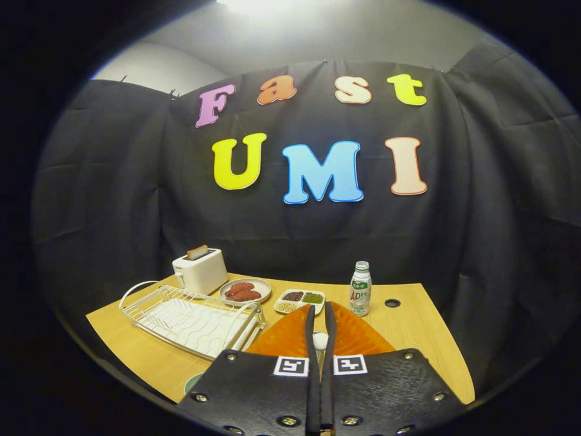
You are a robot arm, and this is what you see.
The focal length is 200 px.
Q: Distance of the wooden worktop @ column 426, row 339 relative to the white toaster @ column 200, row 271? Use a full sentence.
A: The white toaster @ column 200, row 271 and the wooden worktop @ column 426, row 339 sit about 73.6 centimeters from each other.
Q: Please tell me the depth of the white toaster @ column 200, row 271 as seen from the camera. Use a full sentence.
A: The distance from the camera to the white toaster @ column 200, row 271 comes out to 63.9 centimeters.
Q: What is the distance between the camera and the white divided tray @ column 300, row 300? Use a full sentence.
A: The depth at the white divided tray @ column 300, row 300 is 58.7 centimeters.
